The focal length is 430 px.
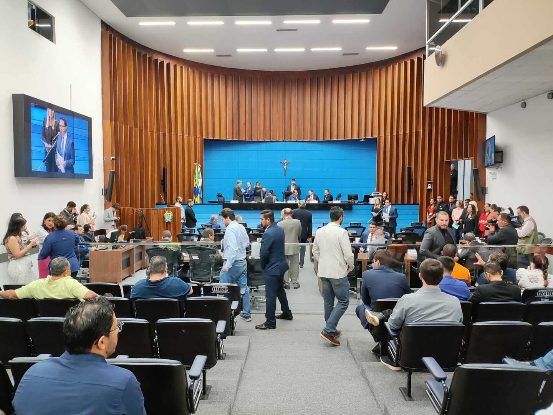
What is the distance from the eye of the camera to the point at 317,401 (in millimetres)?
3154

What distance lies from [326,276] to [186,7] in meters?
8.97

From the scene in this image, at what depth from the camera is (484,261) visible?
5566 mm

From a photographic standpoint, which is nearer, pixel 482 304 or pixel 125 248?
pixel 482 304

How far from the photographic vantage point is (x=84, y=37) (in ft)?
34.6

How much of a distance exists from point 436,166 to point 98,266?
11498mm

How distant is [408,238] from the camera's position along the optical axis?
766 centimetres

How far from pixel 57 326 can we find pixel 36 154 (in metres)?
6.05

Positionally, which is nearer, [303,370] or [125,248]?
[303,370]

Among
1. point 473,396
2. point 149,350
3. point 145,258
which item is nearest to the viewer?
point 473,396

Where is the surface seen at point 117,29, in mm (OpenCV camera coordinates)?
(-4589, -5139, 12422)

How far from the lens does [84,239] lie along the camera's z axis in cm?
767

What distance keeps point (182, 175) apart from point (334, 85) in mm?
7056

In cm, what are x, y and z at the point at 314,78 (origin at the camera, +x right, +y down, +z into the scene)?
(155, -526, 1756)

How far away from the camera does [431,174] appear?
14.6 meters

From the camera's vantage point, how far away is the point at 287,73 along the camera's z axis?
17609 mm

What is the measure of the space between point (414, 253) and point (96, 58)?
377 inches

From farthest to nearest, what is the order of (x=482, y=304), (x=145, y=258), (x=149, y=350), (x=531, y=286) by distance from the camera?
(x=145, y=258), (x=531, y=286), (x=482, y=304), (x=149, y=350)

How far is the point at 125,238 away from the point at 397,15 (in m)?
9.10

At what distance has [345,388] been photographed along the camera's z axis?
340 centimetres

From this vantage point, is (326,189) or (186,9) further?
(326,189)

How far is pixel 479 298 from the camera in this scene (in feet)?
12.5

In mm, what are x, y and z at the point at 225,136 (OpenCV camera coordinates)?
(-2042, -2851, 17250)
